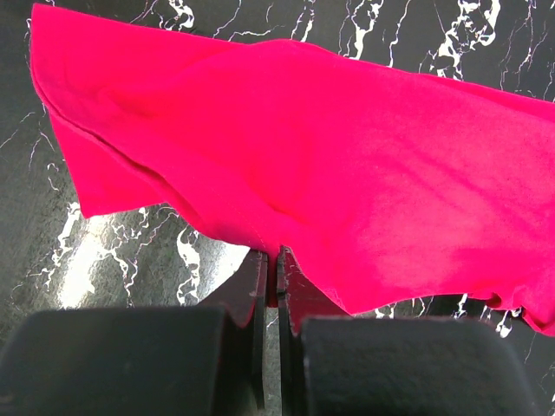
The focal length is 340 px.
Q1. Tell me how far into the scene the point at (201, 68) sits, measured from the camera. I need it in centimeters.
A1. 26.7 cm

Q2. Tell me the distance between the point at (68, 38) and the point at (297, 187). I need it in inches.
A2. 8.4 in

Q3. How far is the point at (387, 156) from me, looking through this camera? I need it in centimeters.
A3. 33.8 cm

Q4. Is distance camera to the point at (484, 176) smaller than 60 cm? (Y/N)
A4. Y

